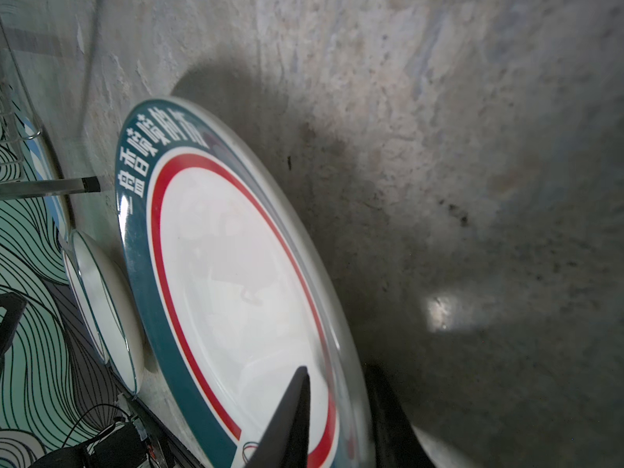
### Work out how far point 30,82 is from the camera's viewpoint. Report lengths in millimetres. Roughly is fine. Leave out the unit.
441

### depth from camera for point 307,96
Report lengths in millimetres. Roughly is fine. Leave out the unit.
85

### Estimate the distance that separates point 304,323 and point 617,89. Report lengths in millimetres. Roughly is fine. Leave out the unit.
97

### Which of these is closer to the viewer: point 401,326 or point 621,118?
point 621,118

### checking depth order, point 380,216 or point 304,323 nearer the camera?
point 380,216

